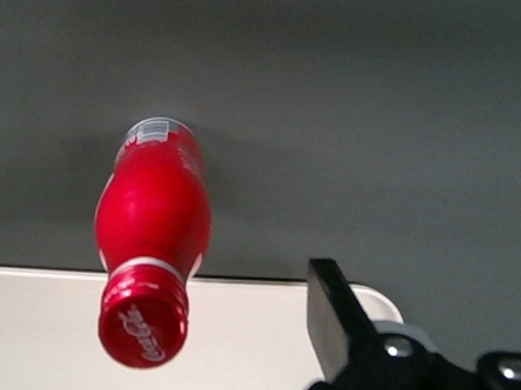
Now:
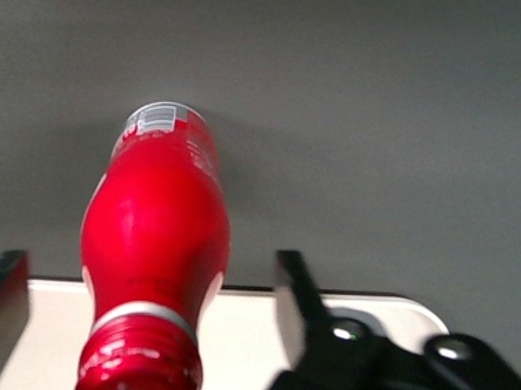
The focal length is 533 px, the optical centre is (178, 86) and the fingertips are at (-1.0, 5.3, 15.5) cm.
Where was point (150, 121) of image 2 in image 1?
[148, 133]
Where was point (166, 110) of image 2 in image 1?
[160, 124]
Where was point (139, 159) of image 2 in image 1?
[139, 163]
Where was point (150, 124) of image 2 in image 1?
[148, 135]
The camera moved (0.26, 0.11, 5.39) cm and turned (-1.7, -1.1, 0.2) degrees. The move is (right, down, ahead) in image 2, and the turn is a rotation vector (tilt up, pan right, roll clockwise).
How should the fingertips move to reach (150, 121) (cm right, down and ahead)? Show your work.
In image 1: (148, 133)
Lens distortion: small
Corrected for the turn = (148, 133) rotated by (1.7, 1.1, -0.2) degrees = (158, 117)
Disparity in x = 158 − 150 = 8 px, too small to triangulate
Depth ≈ 24.5 cm
Right of the camera = (x − centre x) × depth / focal length = (150 − 178) × 24.5 / 533 = -1.3 cm
Down from the camera = (y − centre y) × depth / focal length = (121 − 86) × 24.5 / 533 = 1.6 cm
From the fingertips = (right, down, depth) − fingertips = (-1.3, 1.6, 24.5) − (-1.0, 5.3, 15.5) = (-0.3, -3.7, 9.0) cm
Between the fingers? no
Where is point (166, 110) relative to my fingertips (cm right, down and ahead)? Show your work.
In image 1: (160, 124)
Lens distortion: small
Corrected for the turn = (160, 124) rotated by (1.7, 1.1, -0.2) degrees = (170, 108)
Disparity in x = 170 − 166 = 4 px, too small to triangulate
Depth ≈ 26.7 cm
Right of the camera = (x − centre x) × depth / focal length = (166 − 178) × 26.7 / 533 = -0.6 cm
Down from the camera = (y − centre y) × depth / focal length = (110 − 86) × 26.7 / 533 = 1.2 cm
From the fingertips = (right, down, depth) − fingertips = (-0.6, 1.2, 26.7) − (-1.0, 5.3, 15.5) = (0.4, -4.1, 11.2) cm
Between the fingers? no
